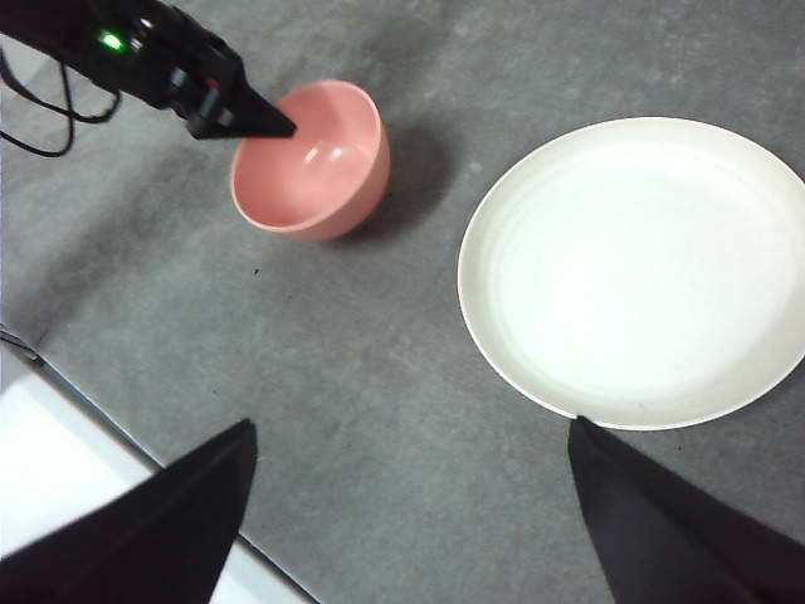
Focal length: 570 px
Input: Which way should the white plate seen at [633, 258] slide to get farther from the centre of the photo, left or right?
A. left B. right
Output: B. right
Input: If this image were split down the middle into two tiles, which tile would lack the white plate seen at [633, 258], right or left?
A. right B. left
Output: B. left
